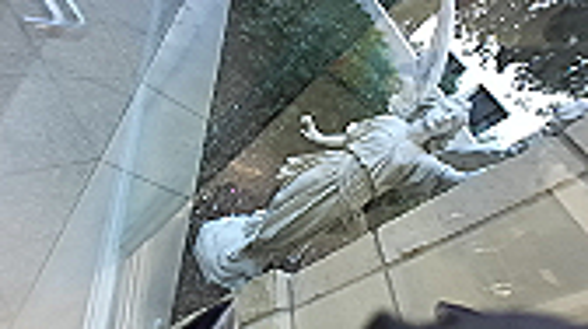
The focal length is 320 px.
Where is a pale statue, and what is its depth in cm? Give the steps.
Location: (376, 159)
Endpoints: (200, 235), (466, 102)
Apparent size = √((466 - 200)² + (235 - 102)²) = 297 px
Physical size ≈ 101.0 cm
Distance from the camera = focal length · physical size / apparent size = 320 · 101.0 / 297 = 108.8 cm
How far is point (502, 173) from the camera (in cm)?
51.1
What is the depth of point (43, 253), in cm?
134.1
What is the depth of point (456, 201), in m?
0.591
